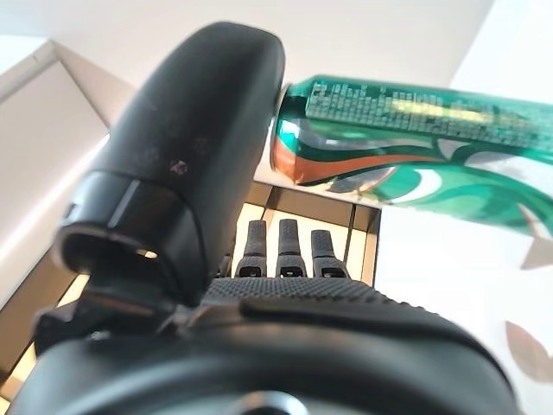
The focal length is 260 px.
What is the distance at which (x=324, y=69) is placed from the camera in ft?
1.292

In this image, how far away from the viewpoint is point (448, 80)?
0.345 meters

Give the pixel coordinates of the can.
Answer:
(415, 146)
